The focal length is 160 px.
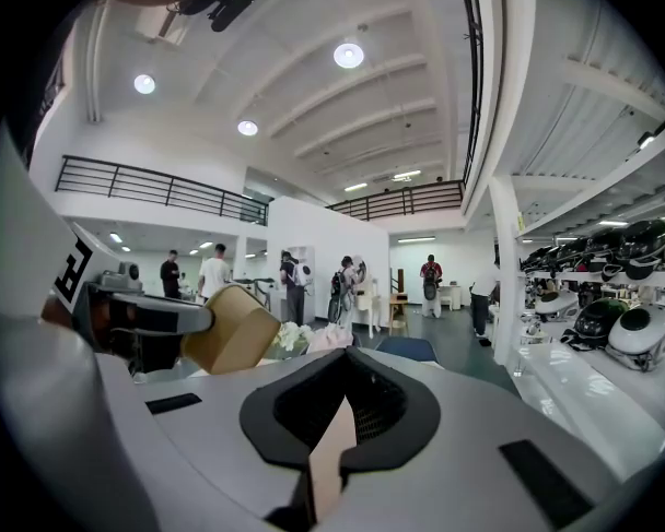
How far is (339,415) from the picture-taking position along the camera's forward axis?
0.41 meters

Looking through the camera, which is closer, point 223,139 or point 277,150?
point 223,139

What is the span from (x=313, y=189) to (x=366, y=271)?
5.47m

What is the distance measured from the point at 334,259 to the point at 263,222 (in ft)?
10.87

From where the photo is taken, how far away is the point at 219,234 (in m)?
4.35

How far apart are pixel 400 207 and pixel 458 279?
2.88 m

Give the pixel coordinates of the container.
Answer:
(235,329)

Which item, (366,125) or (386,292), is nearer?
(386,292)

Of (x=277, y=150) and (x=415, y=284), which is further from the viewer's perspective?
(x=277, y=150)

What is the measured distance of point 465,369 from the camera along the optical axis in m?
1.44

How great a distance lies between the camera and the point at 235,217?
15.379ft

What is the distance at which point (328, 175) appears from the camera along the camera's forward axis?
7.49m

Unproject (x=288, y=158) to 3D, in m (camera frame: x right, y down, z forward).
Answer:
(-1.895, -4.478, 6.157)

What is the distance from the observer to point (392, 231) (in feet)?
15.06

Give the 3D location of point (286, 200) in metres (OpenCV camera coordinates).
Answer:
(-1.470, -2.056, 4.929)

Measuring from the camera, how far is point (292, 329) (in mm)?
543

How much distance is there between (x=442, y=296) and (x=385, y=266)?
110.46 inches

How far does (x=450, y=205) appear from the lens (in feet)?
12.15
